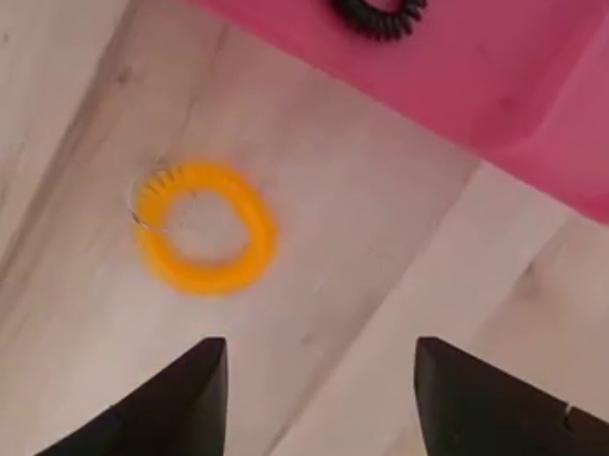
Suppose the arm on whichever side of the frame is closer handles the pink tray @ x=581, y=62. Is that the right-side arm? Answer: yes
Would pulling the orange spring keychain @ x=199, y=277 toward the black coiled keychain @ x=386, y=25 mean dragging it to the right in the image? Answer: yes
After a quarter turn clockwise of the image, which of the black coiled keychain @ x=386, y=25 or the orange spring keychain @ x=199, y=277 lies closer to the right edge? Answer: the black coiled keychain
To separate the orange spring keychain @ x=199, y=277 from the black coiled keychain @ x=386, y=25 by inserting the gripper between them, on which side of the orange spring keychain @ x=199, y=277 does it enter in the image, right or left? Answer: right
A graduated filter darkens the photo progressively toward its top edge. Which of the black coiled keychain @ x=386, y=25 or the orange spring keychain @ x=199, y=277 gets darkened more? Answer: the black coiled keychain
